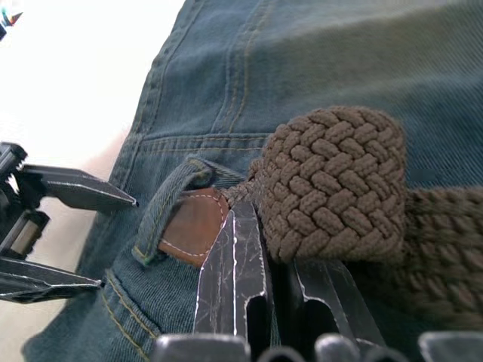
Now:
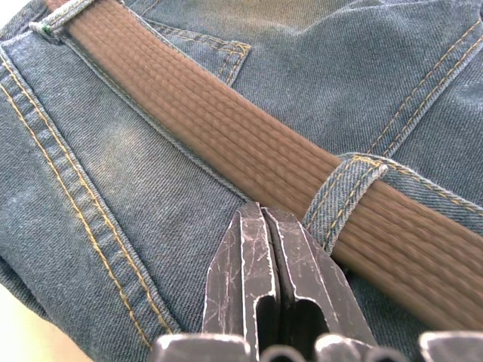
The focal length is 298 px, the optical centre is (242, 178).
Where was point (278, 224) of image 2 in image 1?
moved
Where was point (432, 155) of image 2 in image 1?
out of view
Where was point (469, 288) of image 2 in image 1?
out of view
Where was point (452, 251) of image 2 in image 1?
out of view
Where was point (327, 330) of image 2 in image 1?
on the gripper
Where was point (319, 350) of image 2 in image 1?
on the gripper
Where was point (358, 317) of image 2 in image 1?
on the gripper
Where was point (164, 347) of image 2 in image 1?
on the gripper
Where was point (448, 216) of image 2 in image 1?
out of view
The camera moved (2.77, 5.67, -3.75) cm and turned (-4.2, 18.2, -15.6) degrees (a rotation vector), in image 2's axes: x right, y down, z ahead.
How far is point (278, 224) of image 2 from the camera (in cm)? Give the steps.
Same point in image 1: it moved, so can't triangulate
Depth ≈ 8.0 cm
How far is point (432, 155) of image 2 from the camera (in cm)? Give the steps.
Same point in image 1: out of view, so can't triangulate
Depth ≈ 10.6 cm
